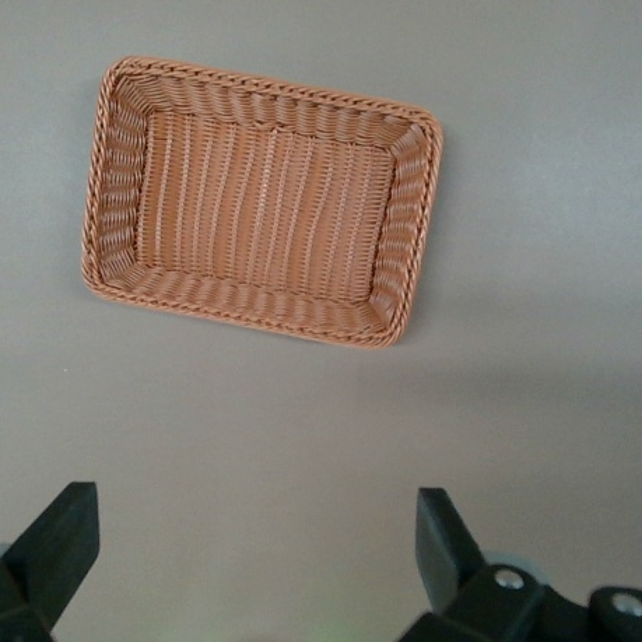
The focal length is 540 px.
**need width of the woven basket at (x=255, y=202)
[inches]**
Approximately 9.6 in.

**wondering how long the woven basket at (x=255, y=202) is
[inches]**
13.5 in or so.

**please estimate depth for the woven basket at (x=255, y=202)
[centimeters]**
Looks like 60.3 cm.

